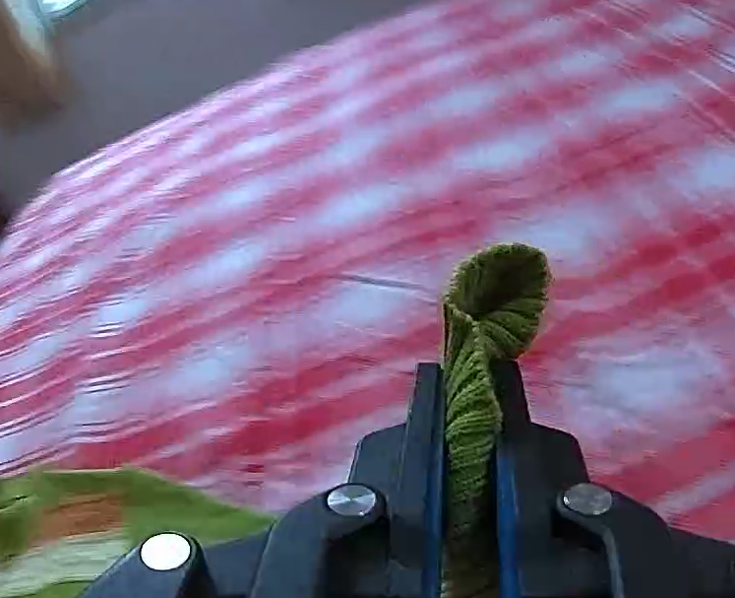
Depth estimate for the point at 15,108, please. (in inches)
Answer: Estimated at 74.8 in.
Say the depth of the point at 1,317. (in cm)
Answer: It's 86.0 cm away.
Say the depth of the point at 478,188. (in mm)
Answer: It's about 562 mm away.
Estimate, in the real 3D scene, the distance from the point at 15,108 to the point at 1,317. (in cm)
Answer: My estimate is 145.4 cm.
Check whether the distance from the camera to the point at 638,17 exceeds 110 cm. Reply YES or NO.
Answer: NO
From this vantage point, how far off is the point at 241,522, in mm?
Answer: It's about 380 mm away.
